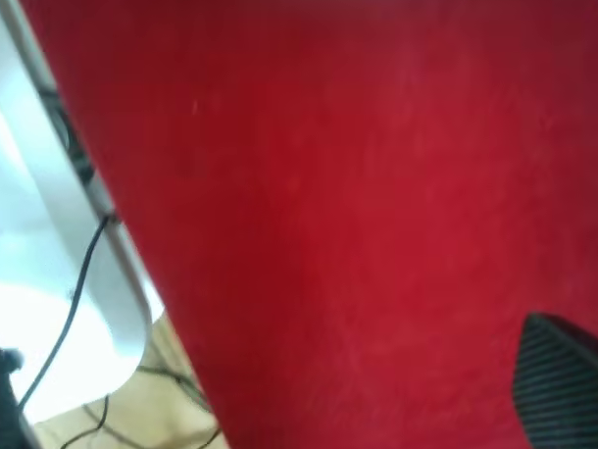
(1) What's the depth of point 203,129 in this frame? (in cm)
Solution: 34.4
(2) What's the camera depth reading for point 242,328? (in cm)
Solution: 36.3
(3) How far from the camera would you say point 48,243 is? (in cm)
Solution: 55.8
(4) What's the distance from my viewpoint to point 373,412? (in cm)
Solution: 37.8
(5) How distant is point 48,243 from point 203,129? (in cm)
Solution: 28.5
